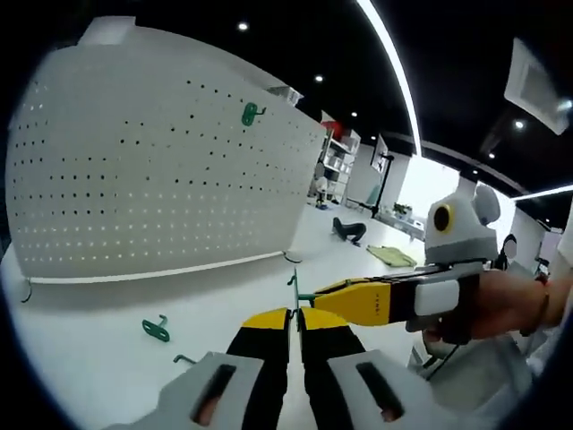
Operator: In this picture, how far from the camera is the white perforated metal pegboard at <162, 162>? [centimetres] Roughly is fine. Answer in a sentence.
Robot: The z-distance from the camera to the white perforated metal pegboard at <162, 162> is 23 centimetres.
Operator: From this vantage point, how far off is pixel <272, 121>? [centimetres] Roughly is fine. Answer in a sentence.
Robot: Along the camera's viewing axis, pixel <272, 121> is 34 centimetres out.
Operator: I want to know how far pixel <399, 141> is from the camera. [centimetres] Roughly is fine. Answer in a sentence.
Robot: The z-distance from the camera to pixel <399, 141> is 448 centimetres.
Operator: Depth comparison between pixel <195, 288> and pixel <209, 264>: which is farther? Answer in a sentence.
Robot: Of pixel <195, 288> and pixel <209, 264>, the camera is farther from pixel <209, 264>.
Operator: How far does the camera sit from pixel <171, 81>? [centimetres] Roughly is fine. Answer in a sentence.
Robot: From the lens, pixel <171, 81> is about 18 centimetres away.
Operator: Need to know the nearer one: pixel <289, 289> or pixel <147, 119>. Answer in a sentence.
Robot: Weighing pixel <289, 289> against pixel <147, 119> for camera distance, the nearer is pixel <147, 119>.
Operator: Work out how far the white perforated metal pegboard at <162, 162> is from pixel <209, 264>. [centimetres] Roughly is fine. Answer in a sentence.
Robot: Pixel <209, 264> lies at a distance from the white perforated metal pegboard at <162, 162> of about 24 centimetres.
